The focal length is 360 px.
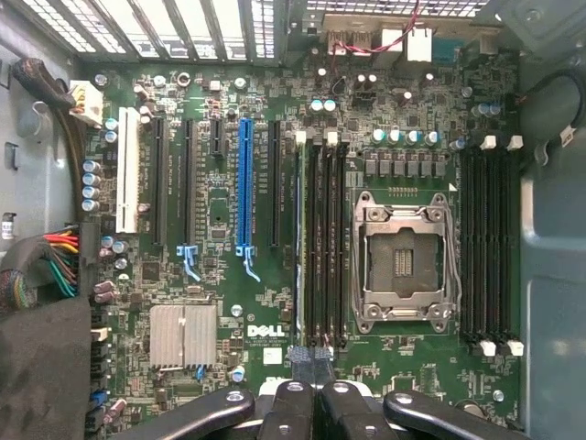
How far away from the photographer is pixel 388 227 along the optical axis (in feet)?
0.862

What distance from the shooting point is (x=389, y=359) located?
268 millimetres

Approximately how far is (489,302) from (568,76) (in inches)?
6.36

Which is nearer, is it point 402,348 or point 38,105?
point 38,105

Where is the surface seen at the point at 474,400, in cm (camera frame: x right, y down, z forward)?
(13.9, 13.4, 27.1)

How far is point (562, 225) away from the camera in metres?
0.240

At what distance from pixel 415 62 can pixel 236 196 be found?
0.515ft

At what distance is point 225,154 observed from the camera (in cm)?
26.6

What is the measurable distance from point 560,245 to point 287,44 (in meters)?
0.229

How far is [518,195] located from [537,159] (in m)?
0.031

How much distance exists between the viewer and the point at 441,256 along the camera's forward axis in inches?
10.64

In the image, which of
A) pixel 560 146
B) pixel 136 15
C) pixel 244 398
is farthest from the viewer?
pixel 560 146

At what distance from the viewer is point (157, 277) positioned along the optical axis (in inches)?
10.27

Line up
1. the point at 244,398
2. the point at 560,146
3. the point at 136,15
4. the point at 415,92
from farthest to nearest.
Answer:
the point at 415,92, the point at 560,146, the point at 136,15, the point at 244,398

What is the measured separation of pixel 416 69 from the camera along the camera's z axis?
10.18 inches

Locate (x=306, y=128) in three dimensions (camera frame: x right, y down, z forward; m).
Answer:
(0.010, -0.071, 0.269)

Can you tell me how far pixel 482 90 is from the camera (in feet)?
0.912

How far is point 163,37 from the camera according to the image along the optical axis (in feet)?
0.761

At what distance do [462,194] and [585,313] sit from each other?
0.107m

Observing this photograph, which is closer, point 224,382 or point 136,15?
point 136,15

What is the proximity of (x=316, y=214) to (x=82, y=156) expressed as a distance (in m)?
0.174

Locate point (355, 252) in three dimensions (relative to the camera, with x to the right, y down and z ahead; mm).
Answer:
(46, 21, 264)
